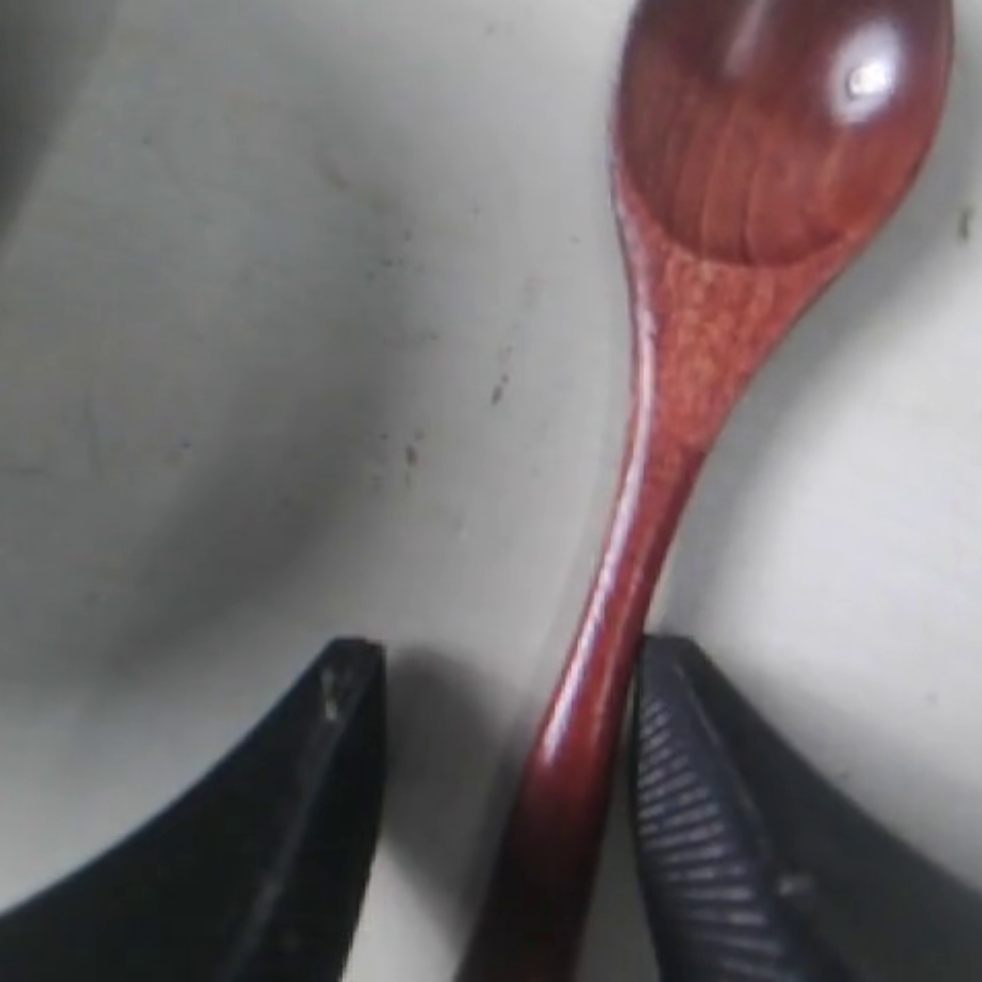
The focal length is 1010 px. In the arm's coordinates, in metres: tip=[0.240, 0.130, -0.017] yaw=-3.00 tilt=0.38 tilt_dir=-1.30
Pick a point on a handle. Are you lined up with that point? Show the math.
Handle: pixel (533, 914)
Where the gripper would land: (514, 714)
Error right in the picture: about 0.002 m
Error up in the picture: about -0.019 m
Picture right, in the arm's axes = (cos(yaw), sin(yaw)) = (cos(-3.00), sin(-3.00)) = (-0.990, -0.141)
Picture up, in the arm's axes = (-sin(yaw), cos(yaw)) = (0.141, -0.990)
Move = error right * picture right + error up * picture up = 0.002 * (-0.990, -0.141) + (-0.019) * (0.141, -0.990) = (-0.005, 0.019) m
Target = tip + move = (0.240, 0.130) + (-0.005, 0.019) = (0.235, 0.149) m
Length of the move = sqrt((-0.005)^2 + 0.019^2) = 0.01965 m
Lined up (within 0.02 m)? 0.01965 < 0.02, so yes
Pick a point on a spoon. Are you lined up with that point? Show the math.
Spoon: pixel (776, 114)
Where the gripper would land: (514, 714)
Error right in the picture: about 0.028 m
Error up in the picture: about 0.067 m
Picture right, in the arm's axes = (cos(yaw), sin(yaw)) = (cos(-3.00), sin(-3.00)) = (-0.990, -0.141)
Picture up, in the arm's axes = (-sin(yaw), cos(yaw)) = (0.141, -0.990)
Move = error right * picture right + error up * picture up = 0.028 * (-0.990, -0.141) + 0.067 * (0.141, -0.990) = (-0.018, -0.070) m
Target = tip + move = (0.240, 0.130) + (-0.018, -0.070) = (0.222, 0.060) m
Length of the move = sqrt((-0.018)^2 + (-0.070)^2) = 0.072 m
Lined up (within 0.02 m)? 0.072 >= 0.02, so no
